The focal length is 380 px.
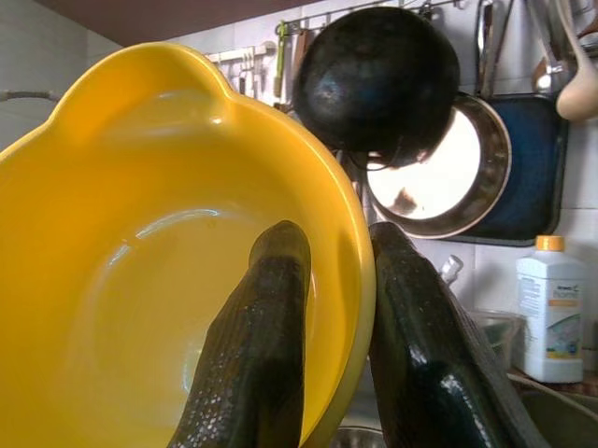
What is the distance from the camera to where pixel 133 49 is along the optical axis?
0.389ft

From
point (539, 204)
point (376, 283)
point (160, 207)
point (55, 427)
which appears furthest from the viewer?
point (539, 204)

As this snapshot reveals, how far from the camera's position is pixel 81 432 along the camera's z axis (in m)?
0.125

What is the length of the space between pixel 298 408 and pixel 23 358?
0.392 ft

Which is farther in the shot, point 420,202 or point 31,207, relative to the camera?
point 420,202

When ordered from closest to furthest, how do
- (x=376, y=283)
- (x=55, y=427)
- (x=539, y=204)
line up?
(x=376, y=283) → (x=55, y=427) → (x=539, y=204)

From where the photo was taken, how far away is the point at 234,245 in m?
0.145

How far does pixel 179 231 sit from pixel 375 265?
0.323ft

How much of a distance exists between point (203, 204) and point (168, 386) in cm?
6.9

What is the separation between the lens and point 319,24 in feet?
2.583

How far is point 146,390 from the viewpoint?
0.445ft

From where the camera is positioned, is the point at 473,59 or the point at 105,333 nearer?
the point at 105,333

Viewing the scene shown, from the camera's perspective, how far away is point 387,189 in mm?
669

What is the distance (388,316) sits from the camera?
0.067 metres

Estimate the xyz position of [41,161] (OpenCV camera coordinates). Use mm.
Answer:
(-87, -20, 125)

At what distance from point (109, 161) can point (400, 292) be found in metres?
0.119

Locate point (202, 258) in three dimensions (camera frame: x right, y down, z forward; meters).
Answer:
(-0.038, 0.015, 0.147)

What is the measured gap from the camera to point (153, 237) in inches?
6.02

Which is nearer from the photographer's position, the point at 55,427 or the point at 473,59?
the point at 55,427

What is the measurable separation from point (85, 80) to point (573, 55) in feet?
2.197

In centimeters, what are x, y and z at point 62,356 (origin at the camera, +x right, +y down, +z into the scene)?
(-8.6, 5.0, 13.6)

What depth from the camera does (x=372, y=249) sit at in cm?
8.1

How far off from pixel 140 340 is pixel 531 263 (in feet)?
1.956
